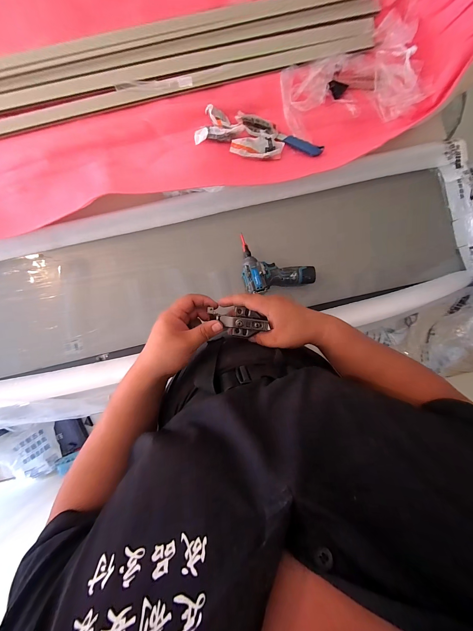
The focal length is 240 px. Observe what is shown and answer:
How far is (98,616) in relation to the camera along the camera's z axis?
0.501 ft

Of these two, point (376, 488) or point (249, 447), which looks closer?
point (376, 488)

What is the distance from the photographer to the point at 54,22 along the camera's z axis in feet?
3.062

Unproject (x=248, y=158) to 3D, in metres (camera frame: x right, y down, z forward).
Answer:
(0.036, -0.454, 0.717)

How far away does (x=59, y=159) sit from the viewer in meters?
0.772

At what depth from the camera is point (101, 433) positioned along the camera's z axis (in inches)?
12.85

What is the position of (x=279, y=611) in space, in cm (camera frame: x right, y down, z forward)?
(2.5, 17.1, 13.6)

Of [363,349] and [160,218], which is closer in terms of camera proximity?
[363,349]

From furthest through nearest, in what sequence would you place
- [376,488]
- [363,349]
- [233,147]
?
1. [233,147]
2. [363,349]
3. [376,488]

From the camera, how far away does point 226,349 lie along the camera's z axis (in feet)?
1.300

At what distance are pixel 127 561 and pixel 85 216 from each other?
2.645ft

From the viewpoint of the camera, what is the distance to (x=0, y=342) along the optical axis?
0.838m

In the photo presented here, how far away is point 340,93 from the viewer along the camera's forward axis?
32.03 inches

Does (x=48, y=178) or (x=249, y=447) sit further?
(x=48, y=178)

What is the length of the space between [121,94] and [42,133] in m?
0.283

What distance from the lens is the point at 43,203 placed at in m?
0.764

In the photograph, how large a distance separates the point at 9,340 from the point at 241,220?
0.889m

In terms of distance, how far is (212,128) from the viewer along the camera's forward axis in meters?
0.695

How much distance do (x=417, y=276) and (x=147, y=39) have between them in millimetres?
1218

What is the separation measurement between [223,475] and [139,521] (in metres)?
0.075

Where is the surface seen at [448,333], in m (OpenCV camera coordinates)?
(0.703, 0.061, 0.804)

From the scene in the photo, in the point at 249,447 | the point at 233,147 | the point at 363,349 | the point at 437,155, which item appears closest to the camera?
the point at 249,447

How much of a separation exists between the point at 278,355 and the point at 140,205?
64.7 centimetres
